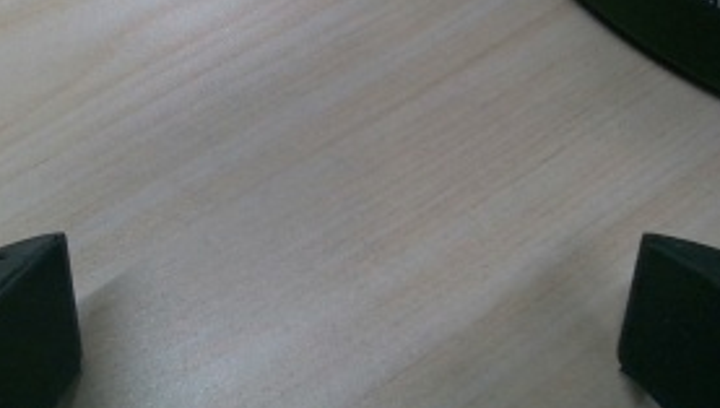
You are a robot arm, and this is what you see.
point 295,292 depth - 5.0 in
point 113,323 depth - 4.7 in
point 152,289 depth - 4.8 in
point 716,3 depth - 6.5 in
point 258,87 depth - 5.9 in
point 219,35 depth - 6.2 in
